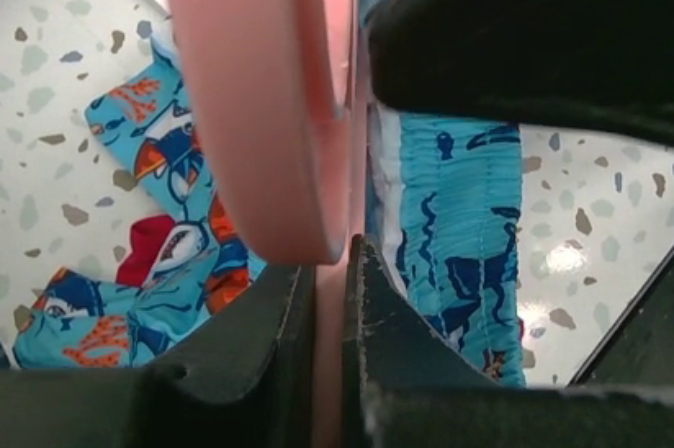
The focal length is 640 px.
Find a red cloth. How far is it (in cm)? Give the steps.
Pixel: (151, 231)
Endpoints: (122, 283), (158, 216)
Size in the image = sqrt((158 - 122)^2 + (283 - 216)^2) = 76 px
Physical size: about 5.1 cm
Depth = focal length * physical size / size in the image = 640 * 5.1 / 76 = 42.9 cm
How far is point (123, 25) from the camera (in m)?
0.490
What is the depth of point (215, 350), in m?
0.082
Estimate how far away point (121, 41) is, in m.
0.485
